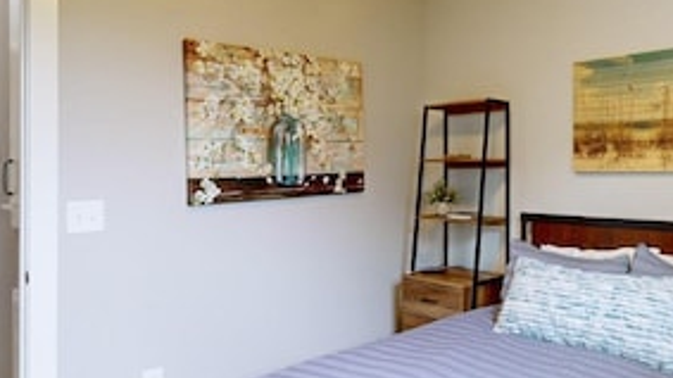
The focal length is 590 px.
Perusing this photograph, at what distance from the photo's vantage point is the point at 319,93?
10.6ft

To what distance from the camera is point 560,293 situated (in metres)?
2.22

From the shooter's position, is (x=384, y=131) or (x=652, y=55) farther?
(x=384, y=131)

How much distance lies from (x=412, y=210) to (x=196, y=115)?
57.8 inches

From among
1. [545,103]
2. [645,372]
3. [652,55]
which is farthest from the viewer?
[545,103]

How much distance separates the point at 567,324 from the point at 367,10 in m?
2.15

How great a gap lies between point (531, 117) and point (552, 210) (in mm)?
528

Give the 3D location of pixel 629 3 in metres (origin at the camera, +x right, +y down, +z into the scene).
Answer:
(1.43, -0.91, 2.64)

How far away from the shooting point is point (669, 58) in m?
2.48

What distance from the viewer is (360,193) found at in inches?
137

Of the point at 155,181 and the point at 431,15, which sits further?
the point at 431,15

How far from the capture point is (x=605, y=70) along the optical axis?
8.97 ft

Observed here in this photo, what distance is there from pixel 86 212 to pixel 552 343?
187 centimetres

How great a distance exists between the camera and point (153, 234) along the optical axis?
2764mm

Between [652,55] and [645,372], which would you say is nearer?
[645,372]

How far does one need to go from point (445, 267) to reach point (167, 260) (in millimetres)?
1628

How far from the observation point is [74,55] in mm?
2536

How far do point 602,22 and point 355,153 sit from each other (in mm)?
1518

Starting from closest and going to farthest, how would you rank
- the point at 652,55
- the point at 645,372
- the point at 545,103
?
1. the point at 645,372
2. the point at 652,55
3. the point at 545,103

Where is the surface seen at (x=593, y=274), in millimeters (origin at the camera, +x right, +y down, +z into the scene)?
(1008, 337, 2177)

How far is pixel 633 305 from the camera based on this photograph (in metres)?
1.98

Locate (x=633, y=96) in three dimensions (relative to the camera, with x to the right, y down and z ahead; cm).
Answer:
(144, -45, 262)

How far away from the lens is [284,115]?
3102 millimetres
